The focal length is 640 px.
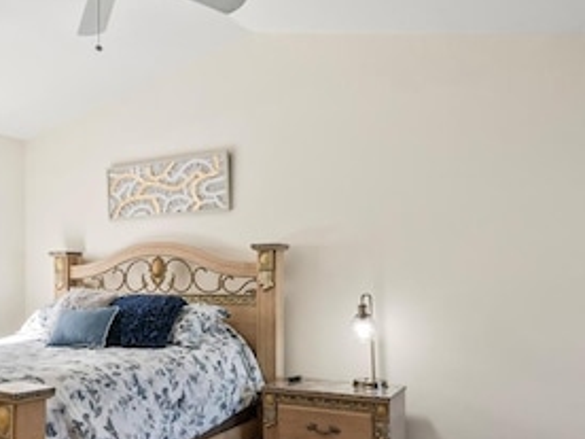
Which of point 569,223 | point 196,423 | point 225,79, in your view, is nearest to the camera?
point 196,423

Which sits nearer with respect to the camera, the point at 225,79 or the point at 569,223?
the point at 569,223

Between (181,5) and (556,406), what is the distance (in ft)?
9.51

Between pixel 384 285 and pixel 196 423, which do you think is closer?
pixel 196 423

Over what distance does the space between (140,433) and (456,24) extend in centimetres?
262

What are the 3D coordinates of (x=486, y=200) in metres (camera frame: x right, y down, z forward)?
(0.98, -0.08, 3.70)

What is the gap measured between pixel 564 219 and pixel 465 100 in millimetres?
803

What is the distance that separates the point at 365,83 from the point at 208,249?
1391mm

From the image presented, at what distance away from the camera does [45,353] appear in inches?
120

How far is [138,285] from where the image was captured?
4.38 m

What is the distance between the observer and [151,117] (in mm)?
4550

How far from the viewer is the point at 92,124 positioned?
4728mm

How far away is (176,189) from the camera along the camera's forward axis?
4358mm

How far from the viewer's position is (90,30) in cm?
305

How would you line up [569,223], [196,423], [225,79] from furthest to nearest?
[225,79]
[569,223]
[196,423]

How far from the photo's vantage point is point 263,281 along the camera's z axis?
390 cm

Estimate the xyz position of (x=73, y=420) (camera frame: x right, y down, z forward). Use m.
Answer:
(-0.80, 0.74, 2.18)

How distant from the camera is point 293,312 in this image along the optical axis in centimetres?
402

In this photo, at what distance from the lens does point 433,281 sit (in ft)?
12.3

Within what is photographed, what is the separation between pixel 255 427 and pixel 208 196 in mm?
1530

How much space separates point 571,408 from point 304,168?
1.92 metres

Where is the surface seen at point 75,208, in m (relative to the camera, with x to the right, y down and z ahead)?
(-1.67, -0.09, 4.72)

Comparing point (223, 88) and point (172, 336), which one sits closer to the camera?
point (172, 336)
